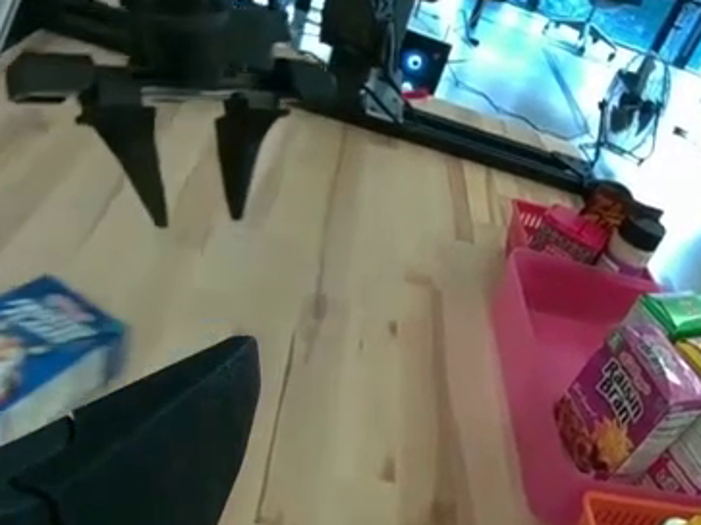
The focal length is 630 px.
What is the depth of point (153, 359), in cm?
43.8
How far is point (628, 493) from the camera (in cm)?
41.9
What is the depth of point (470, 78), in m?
3.414
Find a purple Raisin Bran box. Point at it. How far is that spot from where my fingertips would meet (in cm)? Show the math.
Where the fingertips would meet: at (504, 367), depth ≈ 10.9 cm
Purple Raisin Bran box: at (634, 398), depth ≈ 43.4 cm
Ahead = object depth − fingertip depth = 43.4 − 10.9 = 32.5 cm
Right of the fingertips ≈ 12.1 cm
Down from the fingertips ≈ 7.7 cm
Straight-line distance = √(ahead² + right² + down²) = √(32.5² + 12.1² + 7.7²) = 35.5 cm
